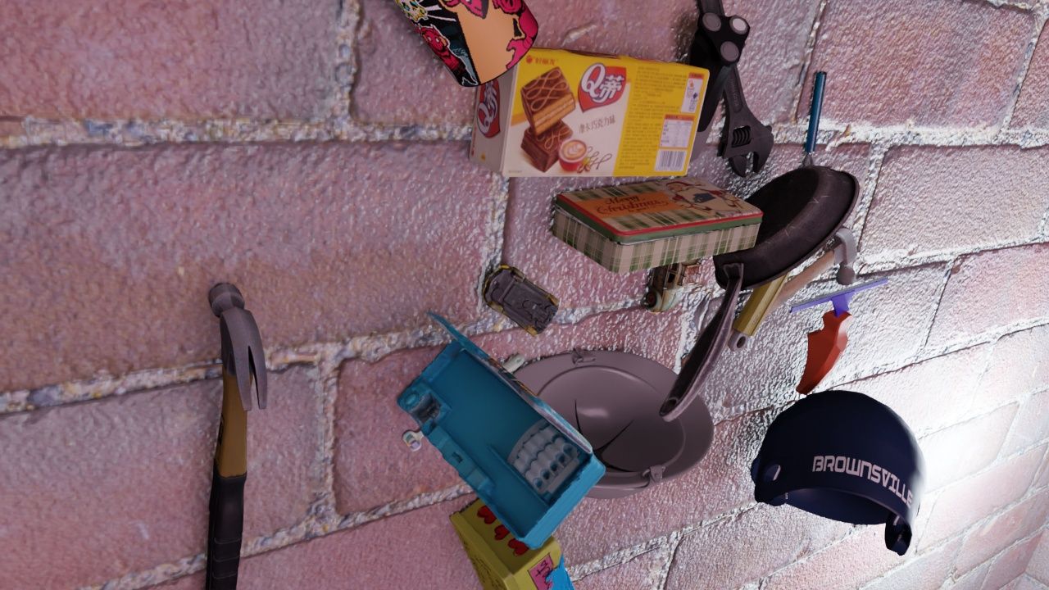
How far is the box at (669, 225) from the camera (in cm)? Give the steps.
Edge pixels: (555, 236), (760, 209)
True size across the view: about 21.4 cm
Size in pixels = sqrt((760 - 555)^2 + (236 - 209)^2) = 207 px
Focal length: about 750 px
Depth = focal length * true size / size in pixels = 750 * 21.4 / 207 = 77.5 cm
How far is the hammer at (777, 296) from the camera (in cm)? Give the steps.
Edge pixels: (714, 348), (856, 248)
True size across the view: about 24.0 cm
Size in pixels = sqrt((856 - 714)^2 + (348 - 248)^2) = 174 px
Depth = focal length * true size / size in pixels = 750 * 24.0 / 174 = 103.4 cm
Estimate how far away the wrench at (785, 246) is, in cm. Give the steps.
Edge pixels: (717, 276), (860, 192)
True size across the view: about 21.6 cm
Size in pixels = sqrt((860 - 717)^2 + (276 - 192)^2) = 166 px
Depth = focal length * true size / size in pixels = 750 * 21.6 / 166 = 97.6 cm
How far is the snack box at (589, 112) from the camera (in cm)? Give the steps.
Edge pixels: (474, 107), (696, 130)
True size across the view: about 21.2 cm
Size in pixels = sqrt((696 - 474)^2 + (130 - 107)^2) = 223 px
Depth = focal length * true size / size in pixels = 750 * 21.2 / 223 = 71.3 cm
